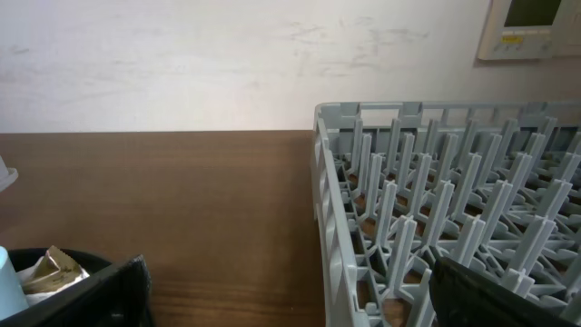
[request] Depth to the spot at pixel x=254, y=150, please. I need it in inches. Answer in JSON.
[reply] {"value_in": 21.7}
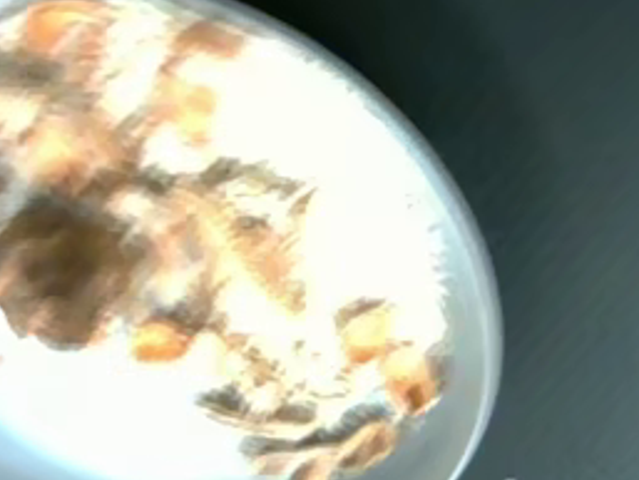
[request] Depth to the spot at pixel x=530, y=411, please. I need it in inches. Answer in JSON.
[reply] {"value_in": 9.3}
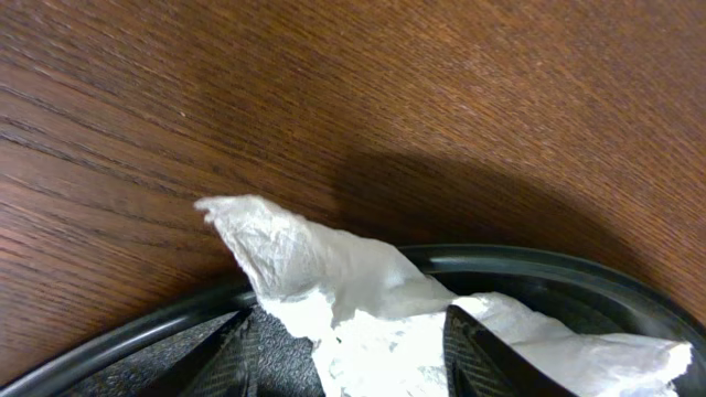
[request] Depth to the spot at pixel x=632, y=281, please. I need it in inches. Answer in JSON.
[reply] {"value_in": 4.7}
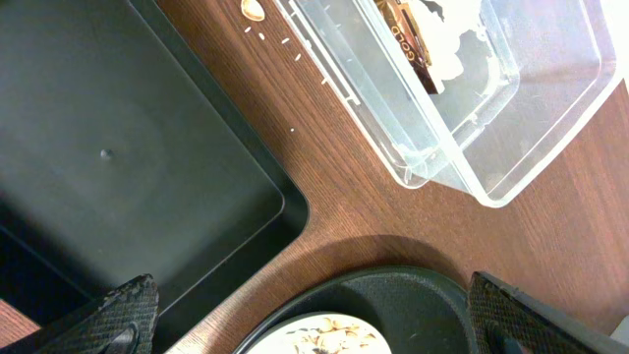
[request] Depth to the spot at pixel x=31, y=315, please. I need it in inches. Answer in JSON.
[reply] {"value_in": 7.9}
